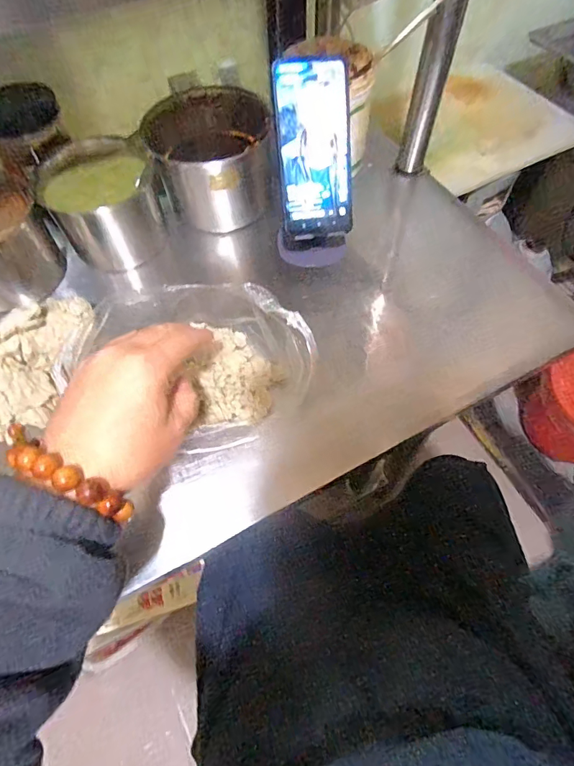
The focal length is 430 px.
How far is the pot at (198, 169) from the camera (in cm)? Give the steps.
Edges: (213, 85), (213, 234)
Actual size parallel to the image plane: about 19.5 cm
Size in pixels = 234 - 85 = 149 px
Distance from the camera = focal length * actual size / size in pixels = 430 * 19.5 / 149 = 56.3 cm
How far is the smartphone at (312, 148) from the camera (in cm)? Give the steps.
Edges: (308, 56), (320, 236)
Actual size parallel to the image plane: about 19.1 cm
Size in pixels = sqrt((320 - 308)^2 + (236 - 56)^2) = 180 px
Distance from the camera = focal length * actual size / size in pixels = 430 * 19.1 / 180 = 45.6 cm
